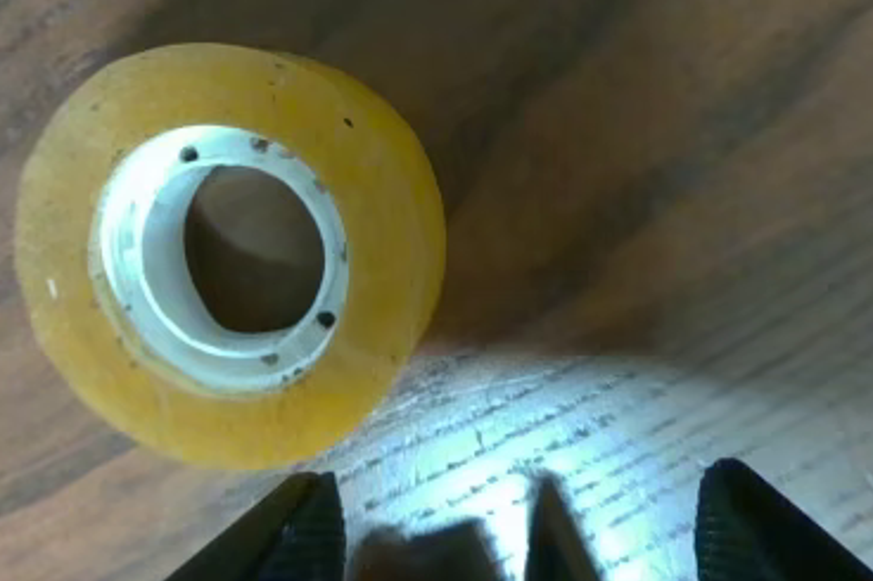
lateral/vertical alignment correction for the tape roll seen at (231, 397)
1.5 in left / 0.4 in up

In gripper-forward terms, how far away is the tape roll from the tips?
~0.5 in

